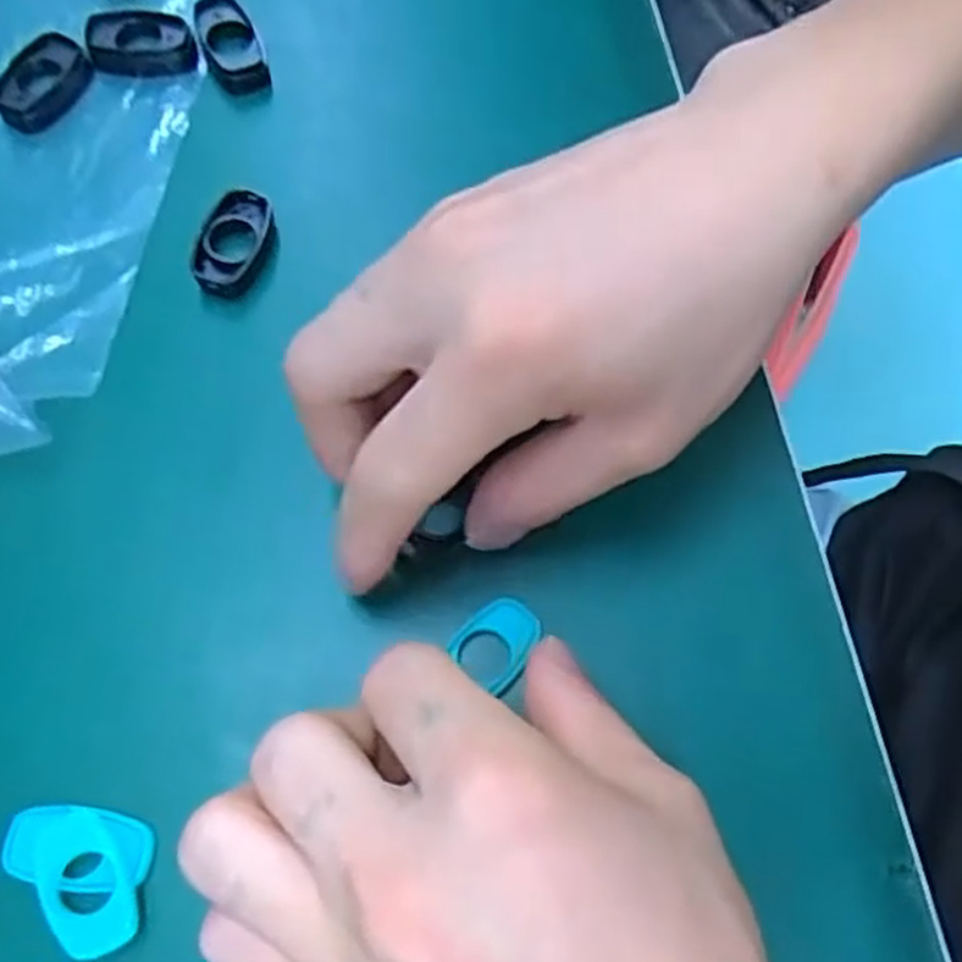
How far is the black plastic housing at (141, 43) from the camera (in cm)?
28.8
